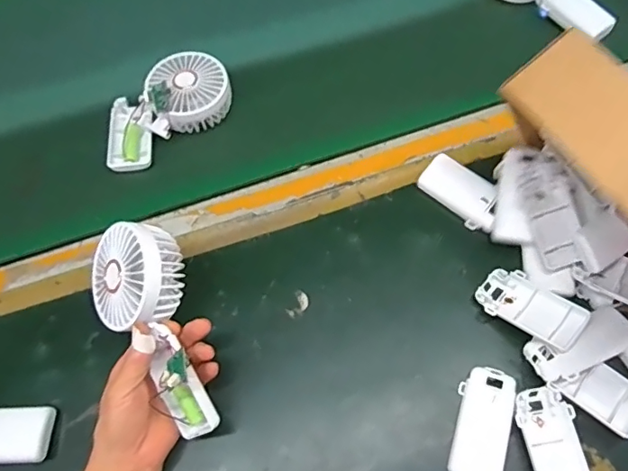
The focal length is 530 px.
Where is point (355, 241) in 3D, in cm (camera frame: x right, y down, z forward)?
(4.3, 0.7, 52.9)

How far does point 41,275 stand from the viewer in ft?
1.748

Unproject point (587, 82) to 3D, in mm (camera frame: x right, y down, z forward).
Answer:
(200, -111, 379)

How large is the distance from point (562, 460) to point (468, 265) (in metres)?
0.190

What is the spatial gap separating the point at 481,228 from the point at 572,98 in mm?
169

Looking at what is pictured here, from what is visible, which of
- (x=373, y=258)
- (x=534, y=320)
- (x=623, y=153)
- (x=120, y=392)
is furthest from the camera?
(x=373, y=258)

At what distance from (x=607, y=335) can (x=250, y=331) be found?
12.65 inches

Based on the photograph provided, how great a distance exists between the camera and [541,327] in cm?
45.5

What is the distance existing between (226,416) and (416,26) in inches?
20.04

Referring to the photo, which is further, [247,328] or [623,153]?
[247,328]

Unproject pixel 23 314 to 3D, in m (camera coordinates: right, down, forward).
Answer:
(-0.272, 0.076, 0.515)

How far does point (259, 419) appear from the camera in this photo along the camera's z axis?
468 mm

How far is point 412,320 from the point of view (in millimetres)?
492

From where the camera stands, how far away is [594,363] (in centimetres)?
44.1

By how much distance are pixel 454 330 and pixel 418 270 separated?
0.067 metres

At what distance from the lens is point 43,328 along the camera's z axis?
0.506 metres

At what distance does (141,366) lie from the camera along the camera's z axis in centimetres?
42.2

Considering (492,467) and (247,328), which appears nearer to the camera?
(492,467)

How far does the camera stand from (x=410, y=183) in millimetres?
552

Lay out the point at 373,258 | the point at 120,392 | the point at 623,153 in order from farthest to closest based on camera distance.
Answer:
the point at 373,258, the point at 120,392, the point at 623,153

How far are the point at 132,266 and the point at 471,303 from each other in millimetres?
303

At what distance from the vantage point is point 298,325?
49.7 cm

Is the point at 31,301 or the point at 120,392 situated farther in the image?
the point at 31,301
